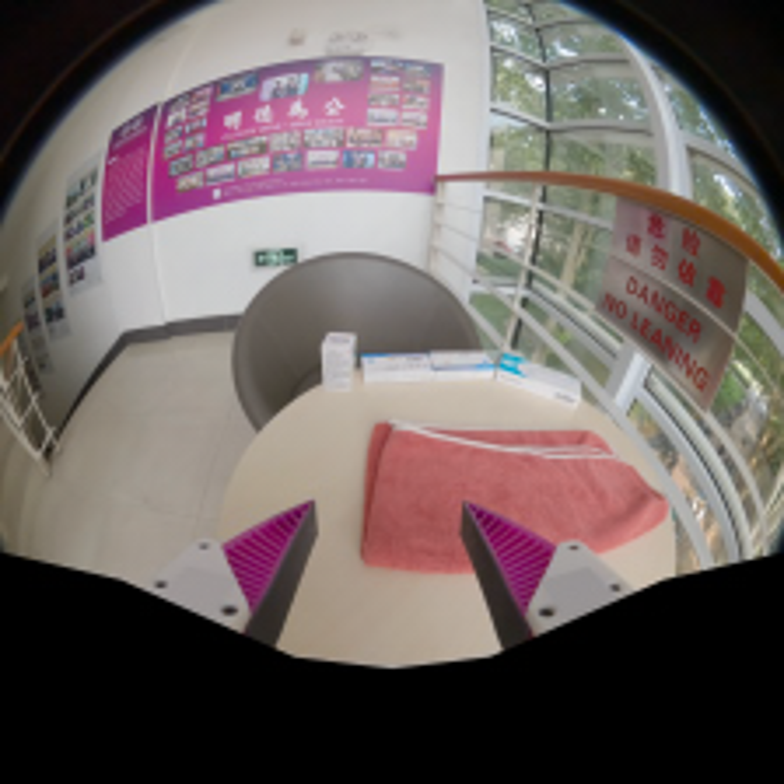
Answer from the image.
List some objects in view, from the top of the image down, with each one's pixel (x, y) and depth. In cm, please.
green exit sign: [271, 257]; 196.7 cm
gray chair: [390, 306]; 107.0 cm
small white box: [337, 348]; 41.3 cm
small white box: [376, 365]; 47.7 cm
small white box: [449, 365]; 49.1 cm
small white box: [516, 369]; 49.1 cm
red towel: [418, 484]; 30.3 cm

